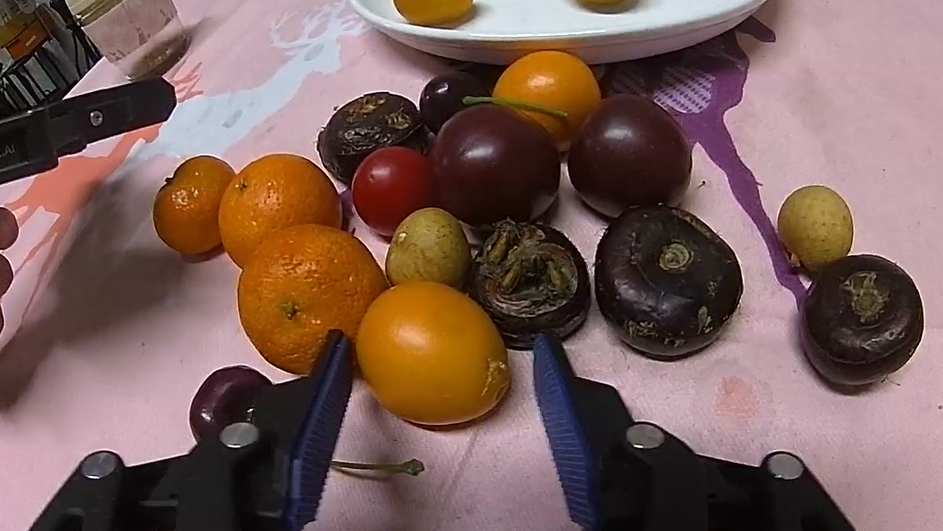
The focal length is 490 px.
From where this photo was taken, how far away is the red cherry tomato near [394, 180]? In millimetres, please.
155 millimetres
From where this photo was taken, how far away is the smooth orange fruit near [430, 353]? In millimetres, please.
109 millimetres
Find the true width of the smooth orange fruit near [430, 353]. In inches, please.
1.4 inches
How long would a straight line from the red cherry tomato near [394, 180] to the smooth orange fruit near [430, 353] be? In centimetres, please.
6.4 centimetres
